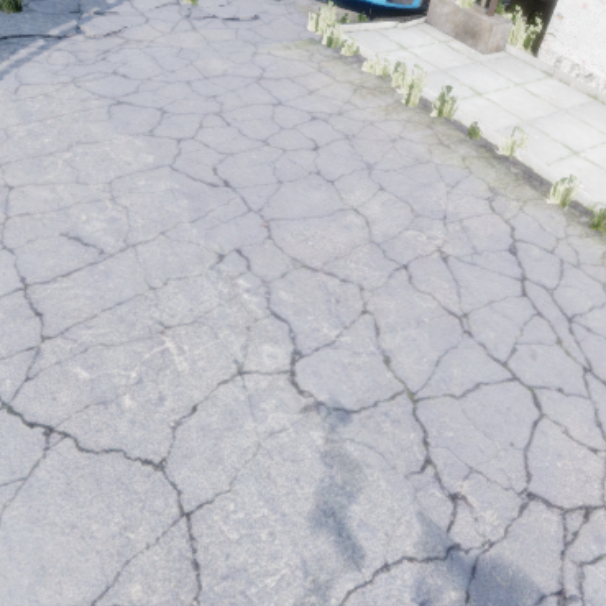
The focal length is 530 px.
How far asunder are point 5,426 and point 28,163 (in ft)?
11.2

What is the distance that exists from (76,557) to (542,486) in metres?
3.25

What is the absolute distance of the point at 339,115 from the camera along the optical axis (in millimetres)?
7546

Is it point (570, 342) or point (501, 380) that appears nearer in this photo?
point (501, 380)

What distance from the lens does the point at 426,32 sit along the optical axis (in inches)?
402

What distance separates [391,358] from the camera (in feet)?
15.4

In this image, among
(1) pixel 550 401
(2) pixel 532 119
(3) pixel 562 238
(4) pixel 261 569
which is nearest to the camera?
(4) pixel 261 569

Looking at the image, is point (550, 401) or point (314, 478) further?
point (550, 401)

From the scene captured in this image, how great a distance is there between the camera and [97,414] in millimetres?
4190

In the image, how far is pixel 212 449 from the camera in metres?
4.07

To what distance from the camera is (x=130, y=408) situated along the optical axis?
4.24 metres

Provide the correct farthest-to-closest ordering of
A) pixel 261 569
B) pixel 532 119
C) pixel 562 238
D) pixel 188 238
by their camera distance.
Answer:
pixel 532 119
pixel 562 238
pixel 188 238
pixel 261 569

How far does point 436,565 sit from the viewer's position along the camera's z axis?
3636mm

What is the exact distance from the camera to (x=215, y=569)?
140 inches

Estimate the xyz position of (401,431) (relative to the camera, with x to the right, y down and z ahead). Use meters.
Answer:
(0.80, 1.00, 4.26)

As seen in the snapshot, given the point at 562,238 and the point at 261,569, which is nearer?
the point at 261,569

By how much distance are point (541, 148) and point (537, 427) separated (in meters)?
4.81

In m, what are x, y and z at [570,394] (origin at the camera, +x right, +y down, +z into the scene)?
(2.37, 0.80, 4.58)

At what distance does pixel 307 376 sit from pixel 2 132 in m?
5.03

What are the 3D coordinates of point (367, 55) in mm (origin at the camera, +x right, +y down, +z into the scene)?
(1166, -4484, 8992)

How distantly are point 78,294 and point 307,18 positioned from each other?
7927 millimetres

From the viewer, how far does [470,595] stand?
3534mm

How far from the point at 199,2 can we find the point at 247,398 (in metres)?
9.00
